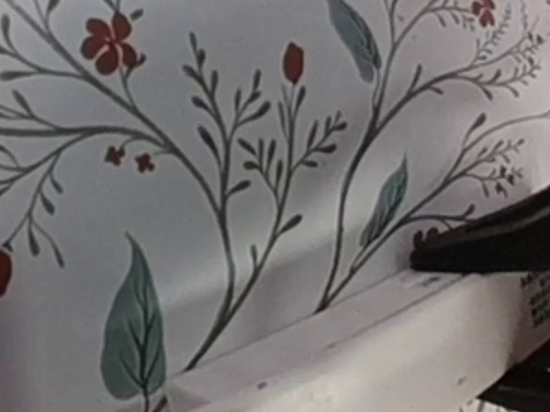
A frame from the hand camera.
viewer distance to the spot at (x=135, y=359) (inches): 4.7
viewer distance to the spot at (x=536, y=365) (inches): 6.5
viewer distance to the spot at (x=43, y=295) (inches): 4.3
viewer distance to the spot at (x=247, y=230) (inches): 5.4
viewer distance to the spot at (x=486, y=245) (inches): 5.5
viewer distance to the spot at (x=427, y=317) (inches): 5.2
